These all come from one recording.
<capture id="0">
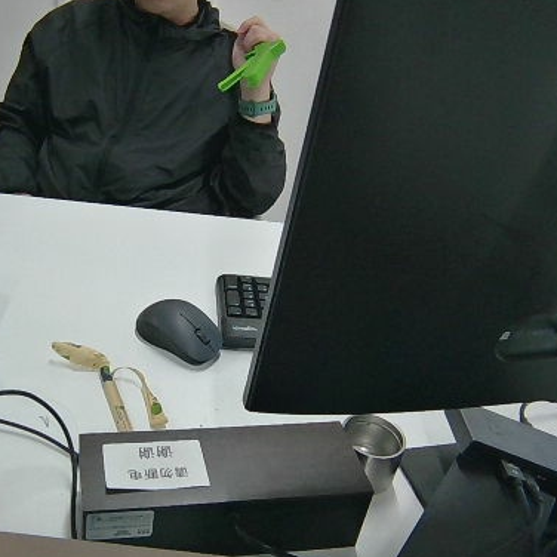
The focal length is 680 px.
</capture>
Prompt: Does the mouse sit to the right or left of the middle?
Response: Left

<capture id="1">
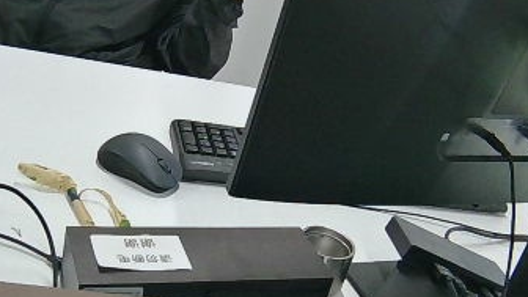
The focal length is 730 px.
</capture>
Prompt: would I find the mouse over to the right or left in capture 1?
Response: Left

